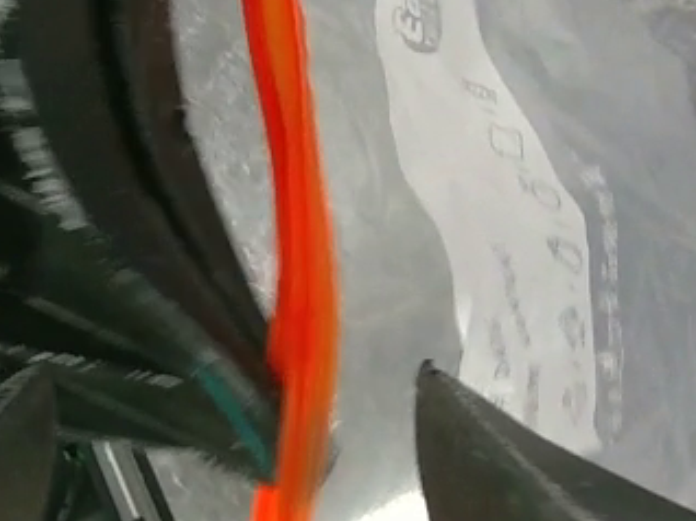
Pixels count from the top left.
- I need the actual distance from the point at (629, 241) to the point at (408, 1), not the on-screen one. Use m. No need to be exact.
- Around 0.18 m, point to point.
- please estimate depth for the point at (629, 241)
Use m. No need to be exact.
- About 0.38 m.
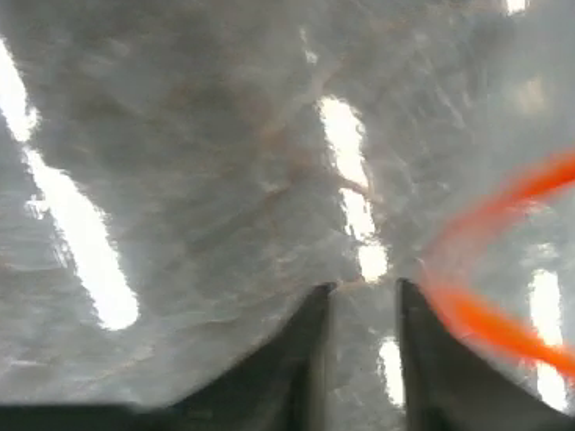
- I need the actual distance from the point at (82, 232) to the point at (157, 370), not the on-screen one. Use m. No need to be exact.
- Around 0.07 m, point to point.
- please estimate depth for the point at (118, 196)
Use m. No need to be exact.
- About 0.25 m.
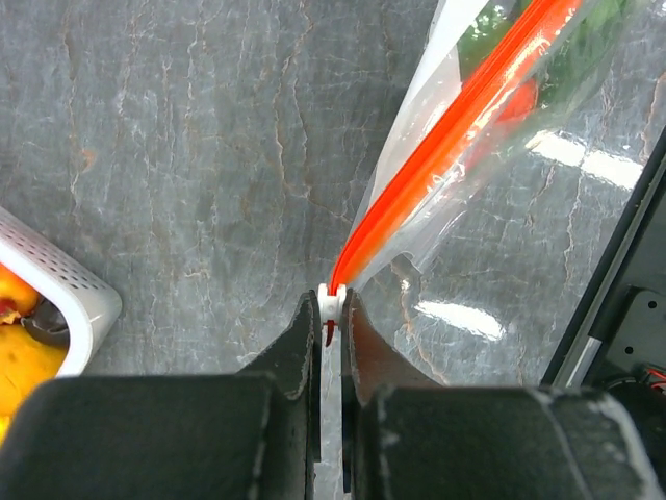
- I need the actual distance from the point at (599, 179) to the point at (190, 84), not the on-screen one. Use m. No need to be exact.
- Around 0.34 m, point to point.
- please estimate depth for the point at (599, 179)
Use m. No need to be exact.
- About 0.32 m.
